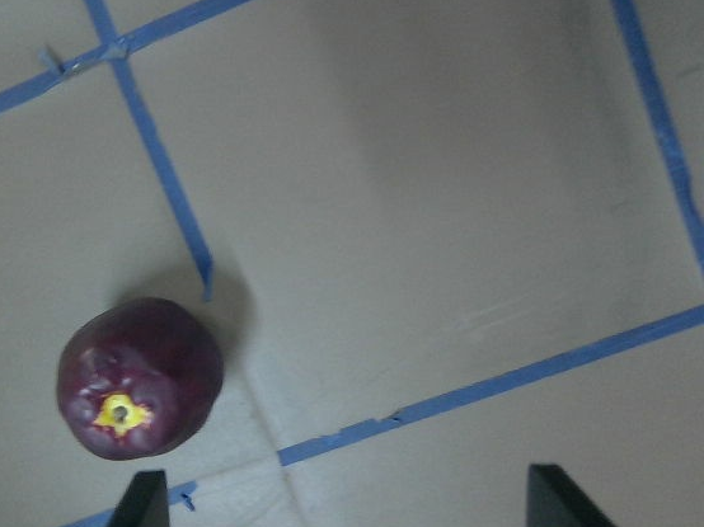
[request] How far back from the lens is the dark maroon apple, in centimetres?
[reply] Approximately 25.8 cm.
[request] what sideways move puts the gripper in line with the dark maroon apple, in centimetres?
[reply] Probably 8.2 cm left.
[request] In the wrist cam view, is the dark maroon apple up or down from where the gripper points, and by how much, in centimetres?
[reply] Move 0.1 cm up.
